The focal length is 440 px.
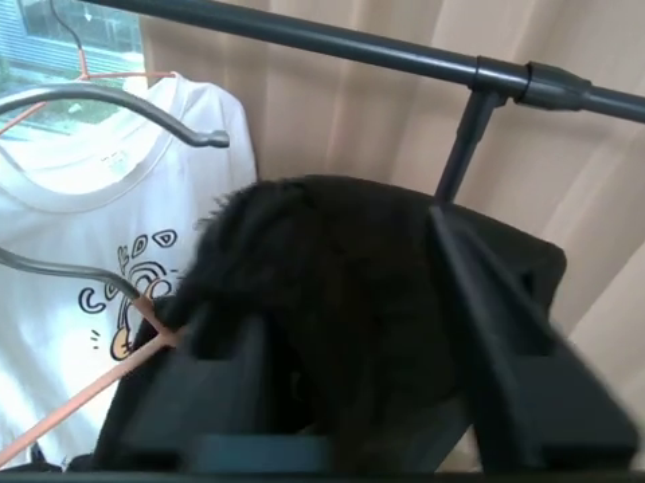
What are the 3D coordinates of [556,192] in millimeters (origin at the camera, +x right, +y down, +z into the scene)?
(334, -70, 615)

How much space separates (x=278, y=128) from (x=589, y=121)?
404 millimetres

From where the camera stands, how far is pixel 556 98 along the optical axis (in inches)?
13.52

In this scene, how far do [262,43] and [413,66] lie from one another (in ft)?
0.827

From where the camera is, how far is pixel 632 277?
0.683 meters

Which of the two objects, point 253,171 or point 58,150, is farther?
point 253,171

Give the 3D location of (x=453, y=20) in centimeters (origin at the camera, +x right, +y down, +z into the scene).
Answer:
(15.1, -25.6, 49.9)

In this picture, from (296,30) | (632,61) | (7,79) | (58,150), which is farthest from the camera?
(7,79)

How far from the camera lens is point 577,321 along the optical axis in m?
0.764

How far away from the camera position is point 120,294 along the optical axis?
0.555 m

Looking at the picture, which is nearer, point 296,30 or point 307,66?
point 296,30

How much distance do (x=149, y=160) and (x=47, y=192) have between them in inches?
4.64

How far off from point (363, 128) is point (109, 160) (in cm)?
33.1

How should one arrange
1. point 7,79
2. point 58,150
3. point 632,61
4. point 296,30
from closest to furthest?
1. point 296,30
2. point 58,150
3. point 632,61
4. point 7,79

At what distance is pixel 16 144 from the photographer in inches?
14.95

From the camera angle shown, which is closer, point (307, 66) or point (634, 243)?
point (307, 66)

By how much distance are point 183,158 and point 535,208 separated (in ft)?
1.647

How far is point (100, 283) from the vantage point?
0.520 meters

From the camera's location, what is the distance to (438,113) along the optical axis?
56.8 centimetres

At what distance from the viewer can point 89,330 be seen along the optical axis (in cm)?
55.2

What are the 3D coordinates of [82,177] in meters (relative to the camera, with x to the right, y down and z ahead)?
(-0.248, -0.066, 0.447)

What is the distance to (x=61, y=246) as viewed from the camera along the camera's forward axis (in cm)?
46.6

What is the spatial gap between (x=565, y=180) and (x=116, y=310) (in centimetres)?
63.0
